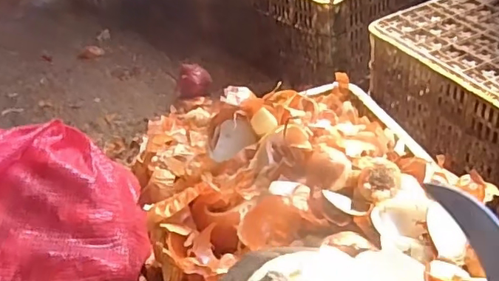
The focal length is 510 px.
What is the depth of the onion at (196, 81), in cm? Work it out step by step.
Opposite edges: (191, 63), (191, 99)
True span ~ 9.8 cm
Apparent span = 99 - 63 = 36 px
Depth = focal length * true span / apparent span = 510 * 9.8 / 36 = 138.8 cm
